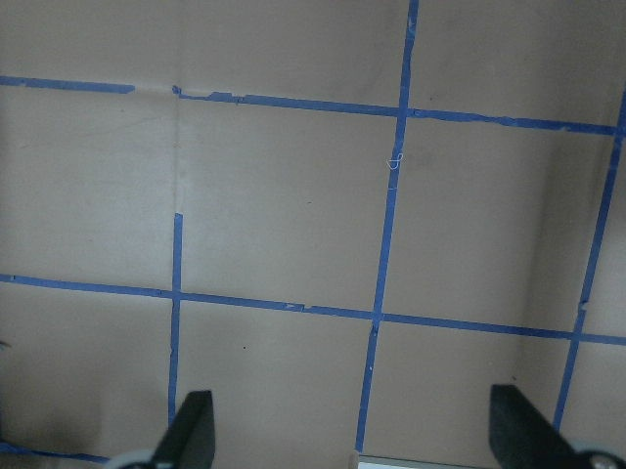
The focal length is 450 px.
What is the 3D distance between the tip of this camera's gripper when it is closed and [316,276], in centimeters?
38.1

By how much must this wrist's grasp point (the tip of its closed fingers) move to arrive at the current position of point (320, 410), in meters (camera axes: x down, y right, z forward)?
(0.165, -0.005, 0.415)

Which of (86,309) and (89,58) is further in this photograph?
(86,309)

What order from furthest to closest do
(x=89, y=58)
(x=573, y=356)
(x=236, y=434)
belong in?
1. (x=236, y=434)
2. (x=573, y=356)
3. (x=89, y=58)

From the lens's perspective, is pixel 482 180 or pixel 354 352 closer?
pixel 482 180

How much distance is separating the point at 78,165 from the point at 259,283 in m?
0.252

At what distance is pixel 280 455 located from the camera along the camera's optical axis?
1.937ft

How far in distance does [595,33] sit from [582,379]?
15.56 inches

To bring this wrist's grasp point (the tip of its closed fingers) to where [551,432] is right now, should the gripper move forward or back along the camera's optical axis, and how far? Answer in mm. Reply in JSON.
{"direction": "back", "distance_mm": 46}

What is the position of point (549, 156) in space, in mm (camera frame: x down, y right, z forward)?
(-86, 258, 500)

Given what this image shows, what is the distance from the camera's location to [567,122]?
0.493 m

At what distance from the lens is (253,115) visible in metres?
0.510

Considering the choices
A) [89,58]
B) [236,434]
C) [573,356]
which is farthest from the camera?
[236,434]

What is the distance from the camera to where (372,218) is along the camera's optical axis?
0.524 meters

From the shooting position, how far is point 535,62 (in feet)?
1.583

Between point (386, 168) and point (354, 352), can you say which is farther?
point (354, 352)

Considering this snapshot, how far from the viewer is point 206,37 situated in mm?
496

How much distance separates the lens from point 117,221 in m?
0.541

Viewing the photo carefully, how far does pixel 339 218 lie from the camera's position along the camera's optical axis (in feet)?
1.728

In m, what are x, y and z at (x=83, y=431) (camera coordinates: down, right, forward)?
(0.261, -0.306, 0.600)

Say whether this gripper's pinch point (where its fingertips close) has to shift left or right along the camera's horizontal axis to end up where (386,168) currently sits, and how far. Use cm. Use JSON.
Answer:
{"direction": "right", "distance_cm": 6.9}

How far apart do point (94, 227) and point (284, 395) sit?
1.018ft

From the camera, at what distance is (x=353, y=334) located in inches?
21.77

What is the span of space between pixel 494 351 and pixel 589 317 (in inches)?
4.56

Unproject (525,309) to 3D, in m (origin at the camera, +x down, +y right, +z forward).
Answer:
(0.088, 0.248, 0.535)

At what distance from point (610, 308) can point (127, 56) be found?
2.043 ft

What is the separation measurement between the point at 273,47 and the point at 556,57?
301 millimetres
